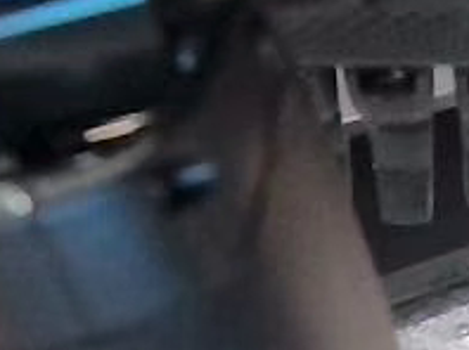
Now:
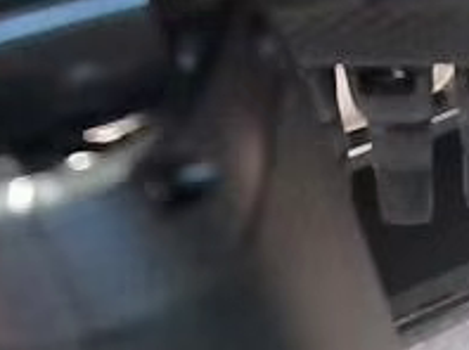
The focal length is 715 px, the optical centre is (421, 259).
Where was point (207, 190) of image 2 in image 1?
on the gripper
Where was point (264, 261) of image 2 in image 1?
on the gripper
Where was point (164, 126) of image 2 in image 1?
on the gripper
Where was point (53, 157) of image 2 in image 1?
on the gripper
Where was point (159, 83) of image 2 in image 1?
on the gripper
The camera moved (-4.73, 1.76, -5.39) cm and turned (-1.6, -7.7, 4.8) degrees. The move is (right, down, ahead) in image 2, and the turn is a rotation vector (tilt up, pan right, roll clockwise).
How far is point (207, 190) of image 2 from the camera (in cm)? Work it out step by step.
Same point in image 1: it moves with the camera, so can't triangulate
Depth ≈ 5.9 cm
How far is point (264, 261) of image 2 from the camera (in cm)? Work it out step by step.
Same point in image 1: it moves with the camera, so can't triangulate
Depth ≈ 6.4 cm
